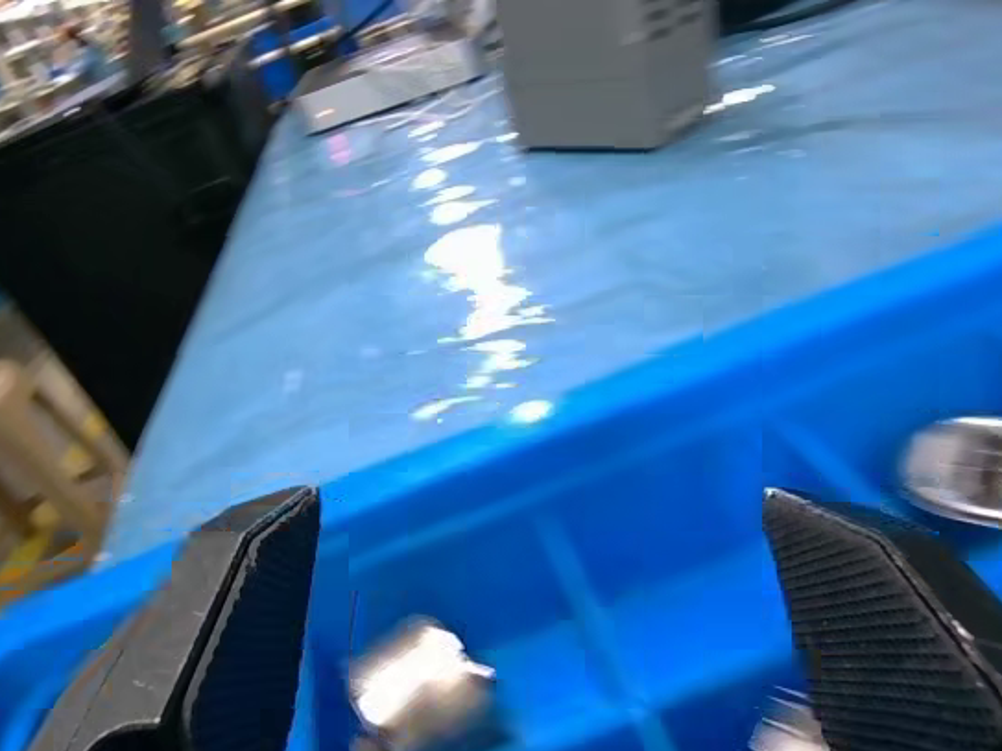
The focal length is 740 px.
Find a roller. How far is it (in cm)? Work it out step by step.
Pixel: (412, 681)
Opposite edges: (349, 698), (497, 692)
Size in the image = sqrt((497 - 349)**2 + (698 - 692)**2) = 148 px
Physical size ~ 2.7 cm
Distance = focal length * physical size / size in the image = 740 * 2.7 / 148 = 13.5 cm
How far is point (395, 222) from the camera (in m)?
0.464
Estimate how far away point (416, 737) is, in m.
0.126
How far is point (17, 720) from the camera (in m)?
0.136
